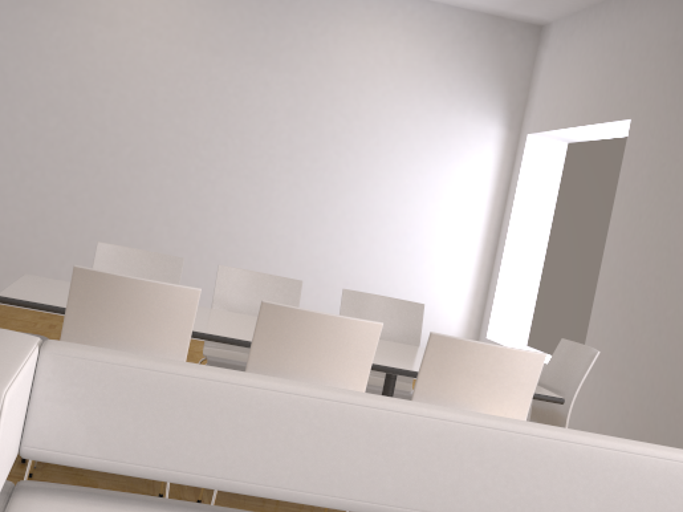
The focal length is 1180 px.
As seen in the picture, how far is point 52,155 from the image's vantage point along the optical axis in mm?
10453

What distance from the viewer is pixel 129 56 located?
34.5ft

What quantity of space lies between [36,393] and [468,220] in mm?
8740

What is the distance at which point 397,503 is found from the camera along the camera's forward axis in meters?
2.77

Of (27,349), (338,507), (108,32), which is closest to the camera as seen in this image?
(27,349)

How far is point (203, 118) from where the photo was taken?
35.0 feet

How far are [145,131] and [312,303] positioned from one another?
2.19 meters

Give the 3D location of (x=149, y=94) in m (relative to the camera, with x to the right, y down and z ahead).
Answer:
(-1.74, -1.45, 10.57)

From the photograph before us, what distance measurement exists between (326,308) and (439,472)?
8168mm

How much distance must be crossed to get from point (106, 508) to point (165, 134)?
822cm

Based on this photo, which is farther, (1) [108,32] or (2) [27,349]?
(1) [108,32]

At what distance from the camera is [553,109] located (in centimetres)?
1037

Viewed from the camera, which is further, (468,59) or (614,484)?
(468,59)

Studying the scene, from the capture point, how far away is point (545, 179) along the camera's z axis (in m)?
11.0

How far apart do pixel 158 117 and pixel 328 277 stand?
2.14m

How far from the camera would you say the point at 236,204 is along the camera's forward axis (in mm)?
10759

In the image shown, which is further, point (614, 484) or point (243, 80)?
point (243, 80)

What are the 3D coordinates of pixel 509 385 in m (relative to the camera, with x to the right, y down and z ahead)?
(0.65, 0.50, 4.59)

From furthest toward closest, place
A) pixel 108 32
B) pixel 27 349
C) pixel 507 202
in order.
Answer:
pixel 507 202
pixel 108 32
pixel 27 349

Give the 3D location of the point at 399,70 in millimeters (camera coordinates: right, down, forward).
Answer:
(541, -1720, 10947)

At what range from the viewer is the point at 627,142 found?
8.64 m

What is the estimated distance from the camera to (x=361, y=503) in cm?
276

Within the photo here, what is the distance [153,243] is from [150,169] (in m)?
0.67
